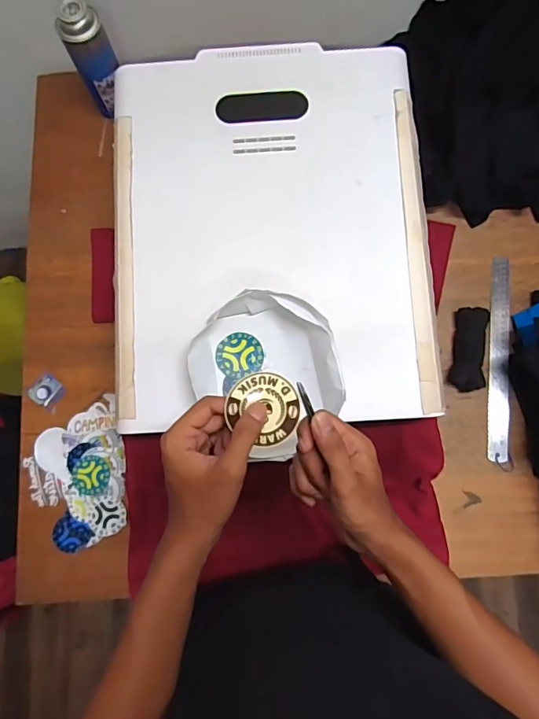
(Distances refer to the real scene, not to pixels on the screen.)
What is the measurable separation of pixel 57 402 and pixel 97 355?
9.5 centimetres

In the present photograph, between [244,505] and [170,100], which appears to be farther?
[244,505]

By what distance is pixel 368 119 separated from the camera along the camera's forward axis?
599 mm

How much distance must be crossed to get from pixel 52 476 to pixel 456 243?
0.736 metres

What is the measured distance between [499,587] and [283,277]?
1317mm

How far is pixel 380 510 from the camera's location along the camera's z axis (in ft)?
1.275

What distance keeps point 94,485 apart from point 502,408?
0.632m

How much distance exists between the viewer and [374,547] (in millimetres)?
396

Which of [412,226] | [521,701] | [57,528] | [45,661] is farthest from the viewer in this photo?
[45,661]

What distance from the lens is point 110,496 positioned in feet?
2.227

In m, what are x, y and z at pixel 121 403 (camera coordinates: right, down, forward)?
(-0.182, 0.054, 0.556)

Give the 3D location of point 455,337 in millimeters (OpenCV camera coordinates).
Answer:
(295, -36, 720)

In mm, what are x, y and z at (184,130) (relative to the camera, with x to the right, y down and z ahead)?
(-112, -301, 597)

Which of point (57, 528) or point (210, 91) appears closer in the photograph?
point (210, 91)

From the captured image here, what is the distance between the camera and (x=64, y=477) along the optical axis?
687 mm

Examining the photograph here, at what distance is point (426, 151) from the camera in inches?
29.34

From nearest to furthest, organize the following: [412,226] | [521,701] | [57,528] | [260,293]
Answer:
1. [521,701]
2. [260,293]
3. [412,226]
4. [57,528]

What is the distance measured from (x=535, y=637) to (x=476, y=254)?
125.5 centimetres

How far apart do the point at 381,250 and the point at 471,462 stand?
1.173 ft

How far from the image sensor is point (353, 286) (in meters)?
0.570

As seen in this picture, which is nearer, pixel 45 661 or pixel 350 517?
pixel 350 517

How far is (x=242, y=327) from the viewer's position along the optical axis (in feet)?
1.840

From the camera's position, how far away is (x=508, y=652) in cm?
36.5
